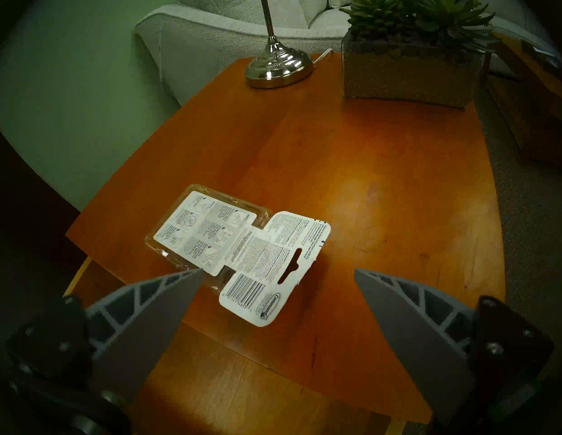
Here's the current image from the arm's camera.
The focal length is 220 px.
further back: the spot at [343, 416] or the spot at [73, 140] - the spot at [73, 140]
the spot at [365, 12] distance from viewpoint - 254 mm
distance between the spot at [359, 91] and the spot at [365, 12] - 117 mm
camera depth of the spot at [295, 52] - 415 mm
